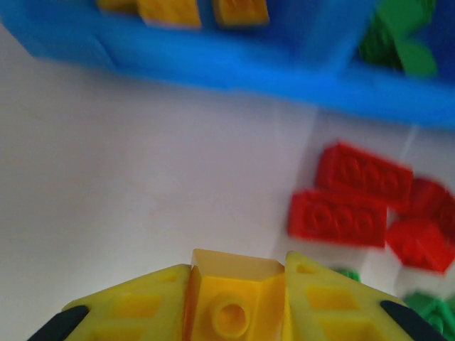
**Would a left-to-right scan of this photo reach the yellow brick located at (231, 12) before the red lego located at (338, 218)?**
yes

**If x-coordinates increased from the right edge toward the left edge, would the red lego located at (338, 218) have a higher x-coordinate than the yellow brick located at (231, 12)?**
no

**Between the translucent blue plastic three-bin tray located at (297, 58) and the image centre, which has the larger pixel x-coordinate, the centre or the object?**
the object

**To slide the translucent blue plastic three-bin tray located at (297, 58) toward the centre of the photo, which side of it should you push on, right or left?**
right

